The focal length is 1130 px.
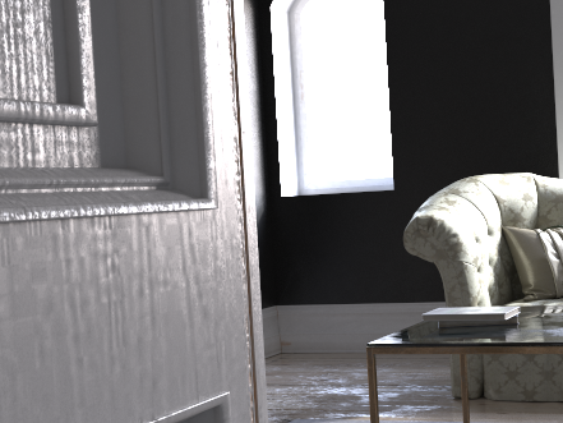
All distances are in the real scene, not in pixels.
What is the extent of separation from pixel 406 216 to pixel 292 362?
1.22 m

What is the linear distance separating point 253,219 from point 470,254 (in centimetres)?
475

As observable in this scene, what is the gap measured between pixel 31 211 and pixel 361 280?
22.8ft

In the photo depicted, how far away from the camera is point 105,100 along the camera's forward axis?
90 cm

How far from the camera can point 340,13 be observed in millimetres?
8002

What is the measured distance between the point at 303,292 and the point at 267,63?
1.60 m

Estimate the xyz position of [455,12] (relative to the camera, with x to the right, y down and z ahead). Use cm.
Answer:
(112, -129, 729)

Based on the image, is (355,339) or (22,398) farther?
(355,339)

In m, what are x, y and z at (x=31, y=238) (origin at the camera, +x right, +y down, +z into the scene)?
(-0.16, 0.02, 0.74)

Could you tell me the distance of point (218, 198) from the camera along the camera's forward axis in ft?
3.18

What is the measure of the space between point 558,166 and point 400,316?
4.73 feet

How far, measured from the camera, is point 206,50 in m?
0.95

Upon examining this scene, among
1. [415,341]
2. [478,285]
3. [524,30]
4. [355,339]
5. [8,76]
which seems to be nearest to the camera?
[8,76]

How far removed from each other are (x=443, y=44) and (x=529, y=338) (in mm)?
4050

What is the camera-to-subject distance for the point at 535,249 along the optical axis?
6.00 m

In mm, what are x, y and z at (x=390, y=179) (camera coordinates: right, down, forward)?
(755, -221, 7836)

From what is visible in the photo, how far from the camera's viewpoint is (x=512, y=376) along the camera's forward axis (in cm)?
552

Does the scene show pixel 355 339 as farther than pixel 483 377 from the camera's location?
Yes

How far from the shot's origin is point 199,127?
94 centimetres

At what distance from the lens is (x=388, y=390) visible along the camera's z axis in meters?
6.06

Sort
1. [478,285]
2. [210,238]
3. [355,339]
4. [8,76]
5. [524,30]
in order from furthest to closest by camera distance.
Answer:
[355,339] → [524,30] → [478,285] → [210,238] → [8,76]

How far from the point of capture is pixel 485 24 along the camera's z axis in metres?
7.21

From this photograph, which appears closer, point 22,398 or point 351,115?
point 22,398
